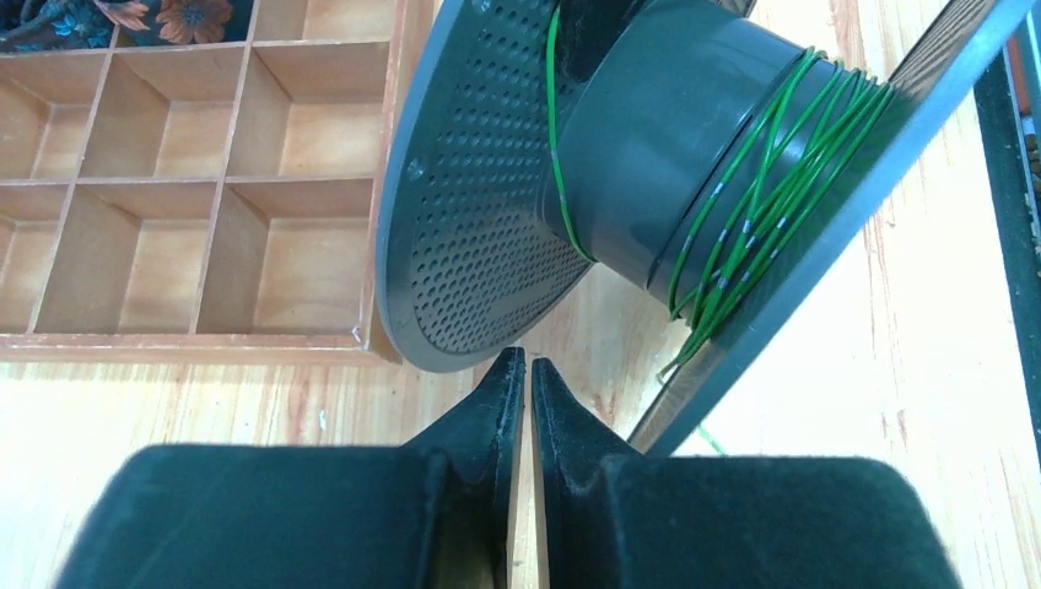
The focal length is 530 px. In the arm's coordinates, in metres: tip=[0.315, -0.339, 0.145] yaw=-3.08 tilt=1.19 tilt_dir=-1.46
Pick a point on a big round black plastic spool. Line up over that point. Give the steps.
Big round black plastic spool: at (479, 260)
Going straight down, the gripper lands at: (561, 415)
Gap right in the image ≈ -0.010 m
Gap up in the image ≈ 0.025 m
Image right, in the arm's axes = (cos(yaw), sin(yaw)) = (cos(-3.08), sin(-3.08)) = (-0.998, -0.062)
Image up, in the arm's axes = (-sin(yaw), cos(yaw)) = (0.062, -0.998)
Move = gap right · image right + gap up · image up = -0.010 · (-0.998, -0.062) + 0.025 · (0.062, -0.998) = (0.012, -0.024) m
Goal = tip + move = (0.315, -0.339) + (0.012, -0.024) = (0.327, -0.363) m
Distance to move = √(0.012² + (-0.024)²) = 0.027 m
Already lined up (within 0.02 m)? 0.027 ≥ 0.02, so no
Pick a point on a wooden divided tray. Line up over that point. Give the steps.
Wooden divided tray: at (193, 156)
Going straight down, the gripper lands at: (561, 415)
Gap right in the image ≈ -0.231 m
Gap up in the image ≈ 0.157 m
Image right, in the arm's axes = (cos(yaw), sin(yaw)) = (cos(-3.08), sin(-3.08)) = (-0.998, -0.062)
Image up, in the arm's axes = (-sin(yaw), cos(yaw)) = (0.062, -0.998)
Move = gap right · image right + gap up · image up = -0.231 · (-0.998, -0.062) + 0.157 · (0.062, -0.998) = (0.240, -0.142) m
Goal = tip + move = (0.315, -0.339) + (0.240, -0.142) = (0.555, -0.481) m
Distance to move = √(0.240² + (-0.142)²) = 0.279 m
Already lined up (within 0.02 m)? 0.279 ≥ 0.02, so no
